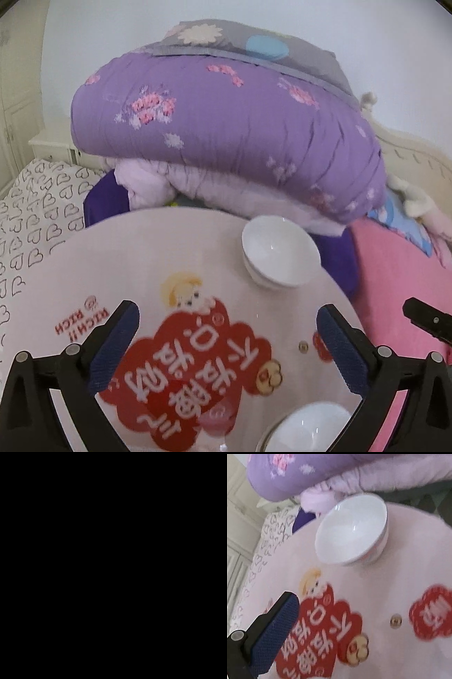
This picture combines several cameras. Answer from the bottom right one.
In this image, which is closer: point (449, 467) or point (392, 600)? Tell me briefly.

The nearer to the camera, of point (449, 467) and point (392, 600), is point (392, 600).

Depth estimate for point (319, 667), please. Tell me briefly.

In this image, the depth of point (319, 667) is roughly 28.4 cm.

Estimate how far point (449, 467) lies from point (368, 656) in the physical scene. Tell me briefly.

The actual distance between point (368, 656) and point (449, 467) is close to 48.1 cm.

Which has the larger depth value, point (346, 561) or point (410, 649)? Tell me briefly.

Of point (346, 561) and point (410, 649), the camera is farther from point (346, 561).

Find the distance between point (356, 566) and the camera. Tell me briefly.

Measured from the camera, point (356, 566) is 31.9 cm away.

